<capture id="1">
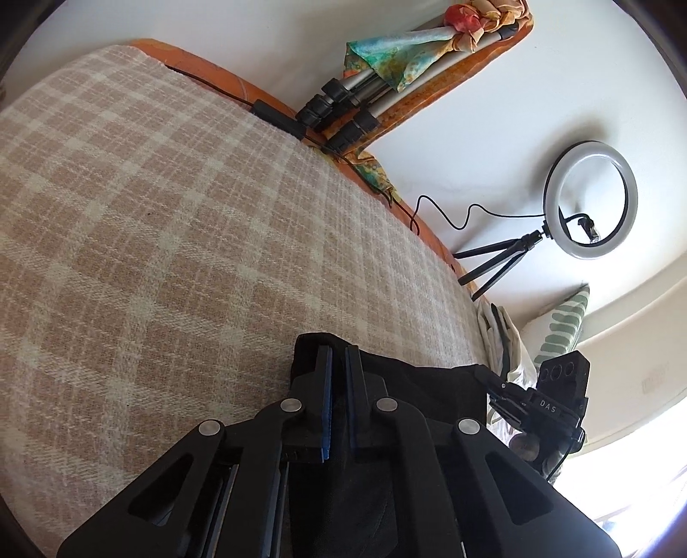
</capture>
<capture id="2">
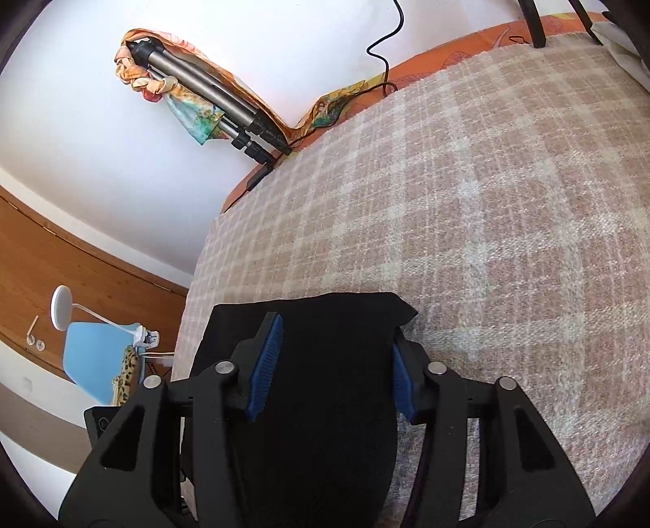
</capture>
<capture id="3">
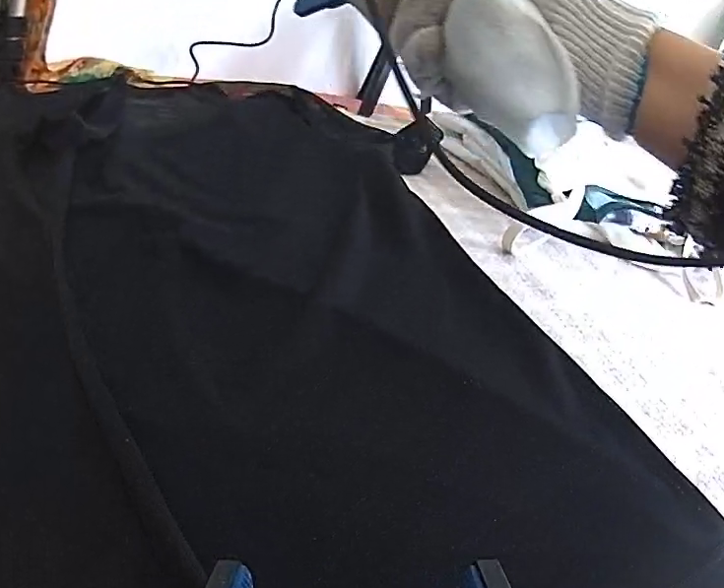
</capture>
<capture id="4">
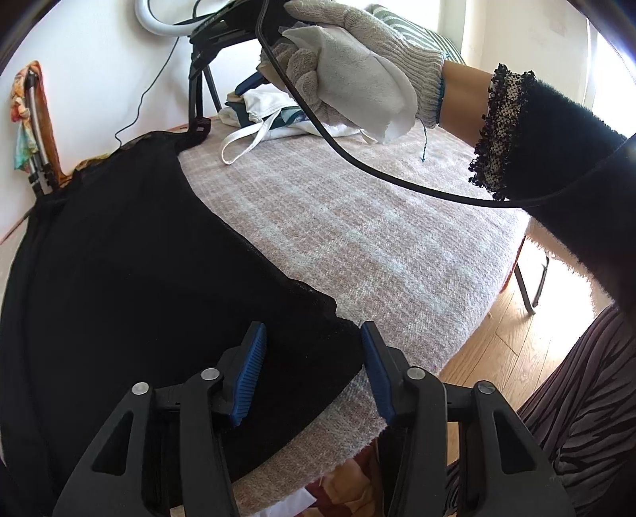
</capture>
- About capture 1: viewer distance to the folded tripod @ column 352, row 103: 22.6 centimeters
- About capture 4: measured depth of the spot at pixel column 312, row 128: 29.0 centimeters
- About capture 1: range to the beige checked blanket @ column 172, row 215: 11.0 centimeters
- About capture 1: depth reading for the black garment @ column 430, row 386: 19.1 centimeters
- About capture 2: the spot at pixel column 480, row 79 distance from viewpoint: 11.8 centimeters
